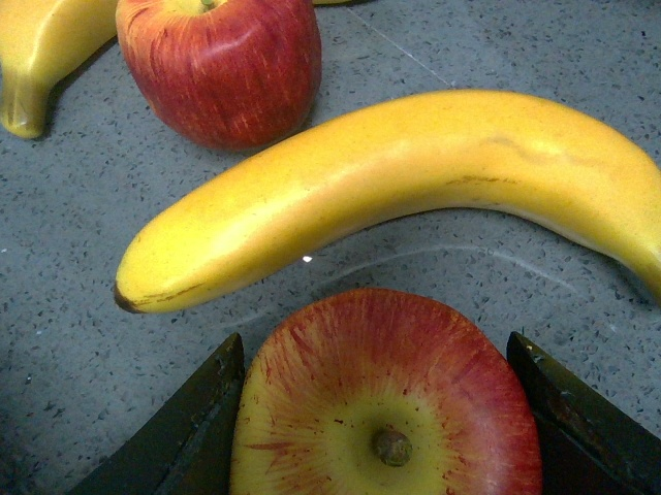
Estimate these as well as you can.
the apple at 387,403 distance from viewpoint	3 inches
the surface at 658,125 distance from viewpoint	7 inches
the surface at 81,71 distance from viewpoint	8 inches
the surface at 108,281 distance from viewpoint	6 inches
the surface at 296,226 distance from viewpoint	5 inches
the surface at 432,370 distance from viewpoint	3 inches
